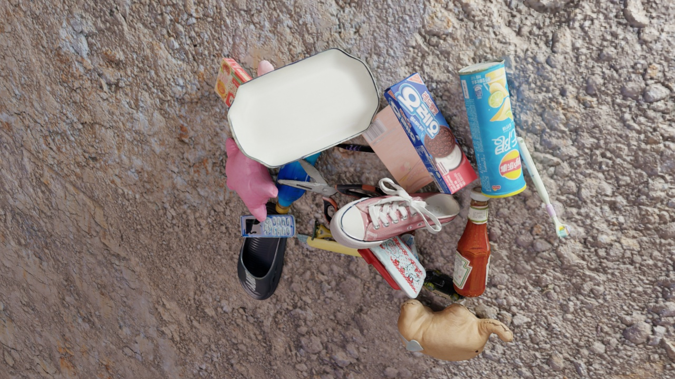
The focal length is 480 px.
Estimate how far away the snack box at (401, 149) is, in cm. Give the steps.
Edge pixels: (374, 118), (421, 188)
Real size across the line of sight ≈ 15.2 cm
Size in the image = √((421 - 374)² + (188 - 118)²) = 84 px
Distance from the camera = focal length · real size / size in the image = 480 · 15.2 / 84 = 86.9 cm
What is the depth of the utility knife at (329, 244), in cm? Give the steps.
Edge pixels: (298, 238), (357, 252)
Real size across the line of sight ≈ 13.1 cm
Size in the image = √((357 - 298)² + (252 - 238)²) = 61 px
Distance from the camera = focal length · real size / size in the image = 480 · 13.1 / 61 = 103.1 cm
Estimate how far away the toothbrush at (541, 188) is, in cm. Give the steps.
Edge pixels: (516, 138), (566, 236)
Real size across the line of sight ≈ 18.4 cm
Size in the image = √((566 - 516)² + (236 - 138)²) = 110 px
Distance from the camera = focal length · real size / size in the image = 480 · 18.4 / 110 = 80.3 cm
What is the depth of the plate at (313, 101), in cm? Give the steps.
Edge pixels: (232, 136), (374, 78)
Real size across the line of sight ≈ 27.1 cm
Size in the image = √((374 - 232)² + (136 - 78)²) = 153 px
Distance from the camera = focal length · real size / size in the image = 480 · 27.1 / 153 = 85.0 cm
